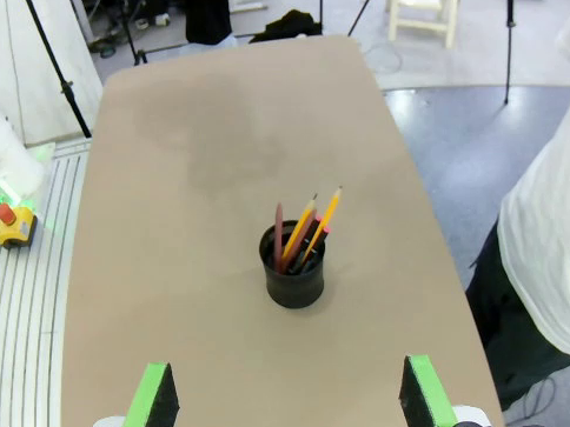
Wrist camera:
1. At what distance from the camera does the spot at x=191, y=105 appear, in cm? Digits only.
85.7
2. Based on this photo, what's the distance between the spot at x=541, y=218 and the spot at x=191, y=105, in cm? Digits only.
69.6
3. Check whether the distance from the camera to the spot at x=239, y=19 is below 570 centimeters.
Yes.
